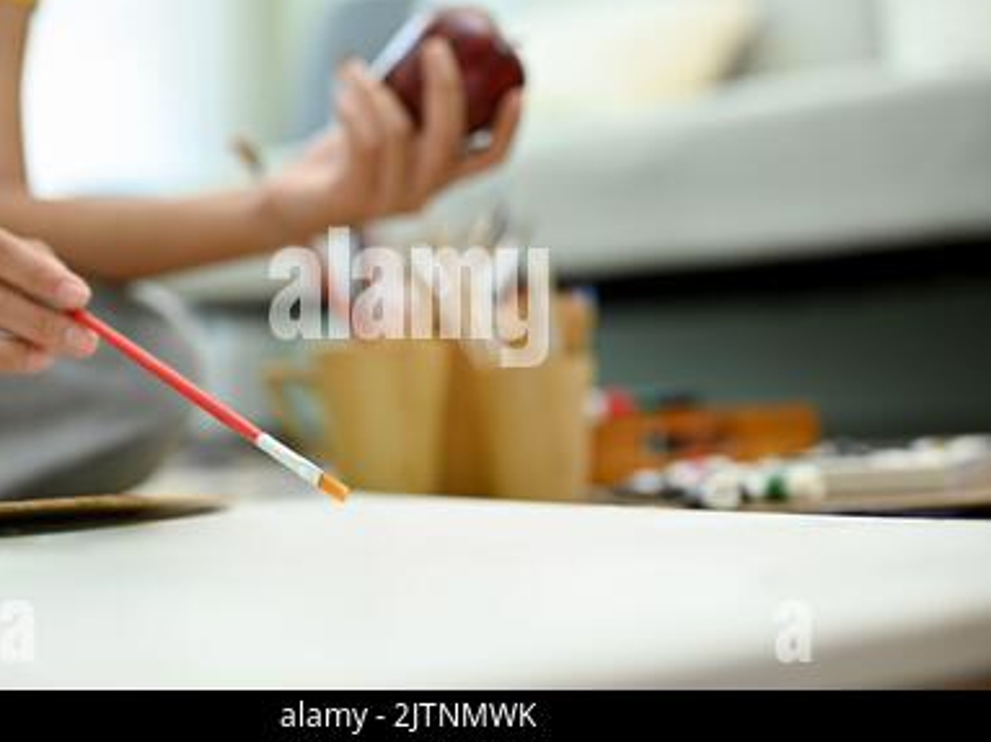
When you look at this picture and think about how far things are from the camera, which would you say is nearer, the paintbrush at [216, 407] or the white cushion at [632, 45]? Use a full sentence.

The paintbrush at [216, 407] and the white cushion at [632, 45] differ in depth, and the closer of them is the paintbrush.

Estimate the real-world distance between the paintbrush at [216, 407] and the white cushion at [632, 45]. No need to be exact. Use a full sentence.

The estimated distance from the white cushion at [632, 45] to the paintbrush at [216, 407] is 1.9 m.

